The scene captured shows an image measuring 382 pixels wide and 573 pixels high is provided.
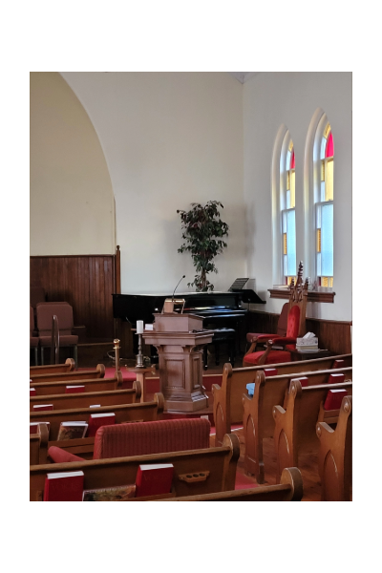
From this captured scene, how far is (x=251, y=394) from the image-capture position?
15.2 ft

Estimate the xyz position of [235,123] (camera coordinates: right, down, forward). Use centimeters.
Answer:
(77, -282, 1064)

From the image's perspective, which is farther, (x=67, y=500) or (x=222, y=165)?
(x=222, y=165)

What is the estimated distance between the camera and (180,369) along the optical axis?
5840 millimetres

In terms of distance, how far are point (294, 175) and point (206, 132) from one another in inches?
83.4

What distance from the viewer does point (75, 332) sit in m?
10.5

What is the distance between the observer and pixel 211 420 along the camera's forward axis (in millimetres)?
5891

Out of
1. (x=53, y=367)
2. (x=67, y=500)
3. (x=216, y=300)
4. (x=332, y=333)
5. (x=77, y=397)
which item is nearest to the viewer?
(x=67, y=500)

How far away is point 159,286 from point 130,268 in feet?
1.88

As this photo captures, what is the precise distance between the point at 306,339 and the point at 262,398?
338 cm

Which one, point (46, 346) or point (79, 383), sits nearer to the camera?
point (79, 383)

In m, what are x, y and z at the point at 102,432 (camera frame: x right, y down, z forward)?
(-0.42, 0.69, 2.90)

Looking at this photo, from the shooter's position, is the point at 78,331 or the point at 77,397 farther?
the point at 78,331

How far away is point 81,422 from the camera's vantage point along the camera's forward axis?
3.43m

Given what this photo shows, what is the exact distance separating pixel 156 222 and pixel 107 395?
20.9 ft

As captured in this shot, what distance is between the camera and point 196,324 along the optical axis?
5.93 metres

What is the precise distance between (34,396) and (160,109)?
720 cm

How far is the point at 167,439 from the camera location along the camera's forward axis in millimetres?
2998

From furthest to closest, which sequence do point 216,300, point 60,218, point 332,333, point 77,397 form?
point 60,218, point 216,300, point 332,333, point 77,397

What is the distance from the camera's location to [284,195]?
9.48m

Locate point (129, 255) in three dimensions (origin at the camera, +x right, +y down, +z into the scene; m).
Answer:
(-1.03, -0.52, 10.26)

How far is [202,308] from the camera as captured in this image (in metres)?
8.91

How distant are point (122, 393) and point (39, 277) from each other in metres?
7.42
